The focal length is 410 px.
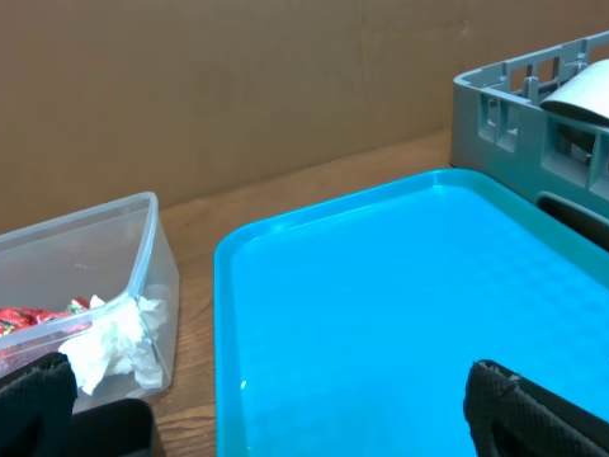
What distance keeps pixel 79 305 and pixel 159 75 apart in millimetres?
322

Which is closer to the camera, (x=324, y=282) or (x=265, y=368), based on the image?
(x=265, y=368)

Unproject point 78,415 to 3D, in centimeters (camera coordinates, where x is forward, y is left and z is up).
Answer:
(24.8, 14.4, -11.9)

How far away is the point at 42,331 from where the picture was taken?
245mm

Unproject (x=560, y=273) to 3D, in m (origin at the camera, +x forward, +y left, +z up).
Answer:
(0.331, -0.195, -0.035)

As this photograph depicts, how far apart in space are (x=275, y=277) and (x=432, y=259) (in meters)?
0.144

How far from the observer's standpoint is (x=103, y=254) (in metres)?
0.411

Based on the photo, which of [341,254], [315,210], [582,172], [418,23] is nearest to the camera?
[582,172]

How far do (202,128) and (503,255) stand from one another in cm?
41.3

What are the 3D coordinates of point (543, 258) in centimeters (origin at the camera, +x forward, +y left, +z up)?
(34.9, -19.3, -2.4)

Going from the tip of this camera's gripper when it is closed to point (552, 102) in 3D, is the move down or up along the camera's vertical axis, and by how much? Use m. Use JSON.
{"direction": "up", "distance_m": 0.133}

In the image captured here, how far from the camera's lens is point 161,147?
0.579 metres

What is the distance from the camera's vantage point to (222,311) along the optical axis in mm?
359

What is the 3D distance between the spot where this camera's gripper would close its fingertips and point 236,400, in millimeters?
213

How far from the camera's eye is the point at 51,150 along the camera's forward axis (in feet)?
1.820

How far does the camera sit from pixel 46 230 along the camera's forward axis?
39.0 centimetres

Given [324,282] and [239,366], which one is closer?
[239,366]

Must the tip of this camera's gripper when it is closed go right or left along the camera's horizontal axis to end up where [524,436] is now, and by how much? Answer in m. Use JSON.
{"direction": "right", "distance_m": 0.049}

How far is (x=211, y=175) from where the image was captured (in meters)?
0.611

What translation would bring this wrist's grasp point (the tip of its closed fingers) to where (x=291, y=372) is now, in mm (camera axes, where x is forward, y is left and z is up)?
(207, 2, -72)

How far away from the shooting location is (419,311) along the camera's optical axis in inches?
12.85

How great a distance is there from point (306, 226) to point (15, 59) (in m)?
0.428

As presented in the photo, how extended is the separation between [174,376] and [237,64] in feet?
1.325

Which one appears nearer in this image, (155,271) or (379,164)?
(155,271)

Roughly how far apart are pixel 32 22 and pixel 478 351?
596 millimetres

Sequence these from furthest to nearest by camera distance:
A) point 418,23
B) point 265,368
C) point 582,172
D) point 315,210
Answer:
1. point 418,23
2. point 315,210
3. point 582,172
4. point 265,368

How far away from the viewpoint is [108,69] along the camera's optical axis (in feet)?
1.702
